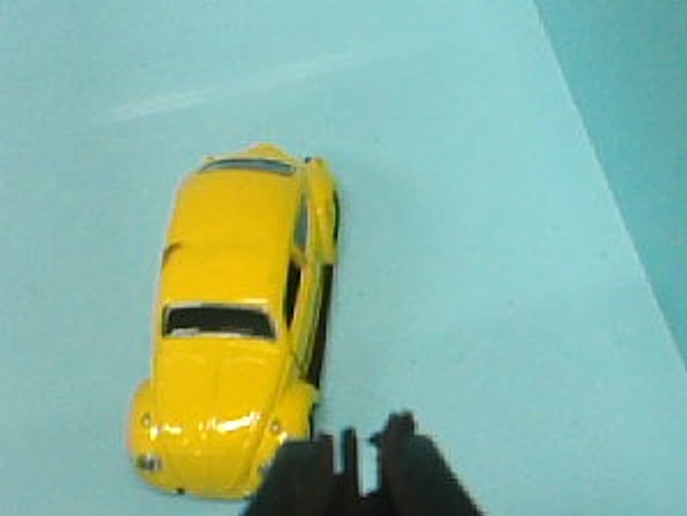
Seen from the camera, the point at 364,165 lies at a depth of 351 millimeters.
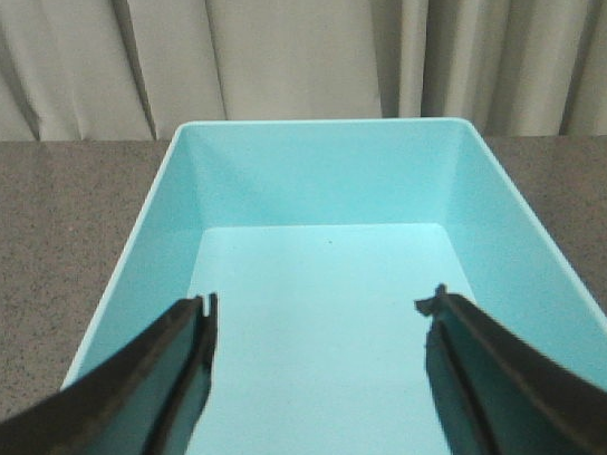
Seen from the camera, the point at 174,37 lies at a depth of 581 millimeters.
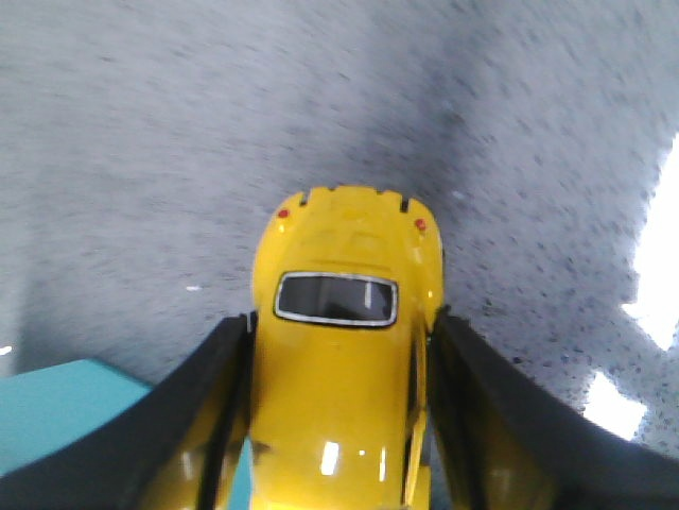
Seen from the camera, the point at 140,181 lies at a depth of 273 millimeters.
